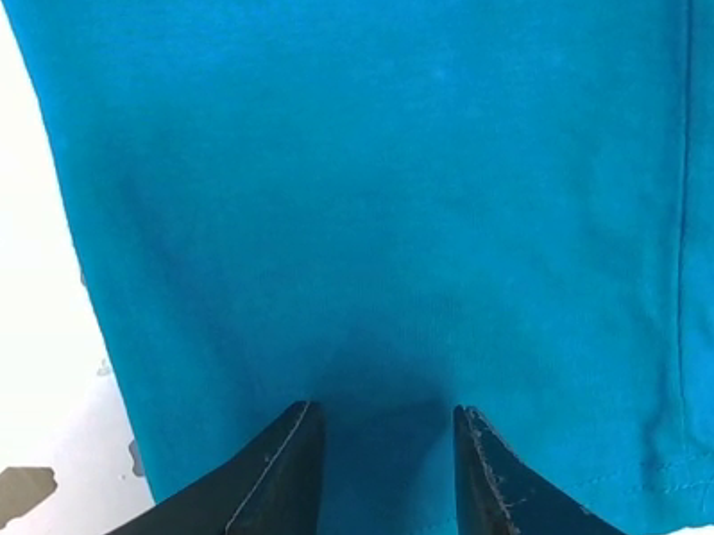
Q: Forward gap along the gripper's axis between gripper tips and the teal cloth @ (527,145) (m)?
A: 0.041 m.
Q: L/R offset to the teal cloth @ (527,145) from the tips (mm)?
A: 30 mm right.
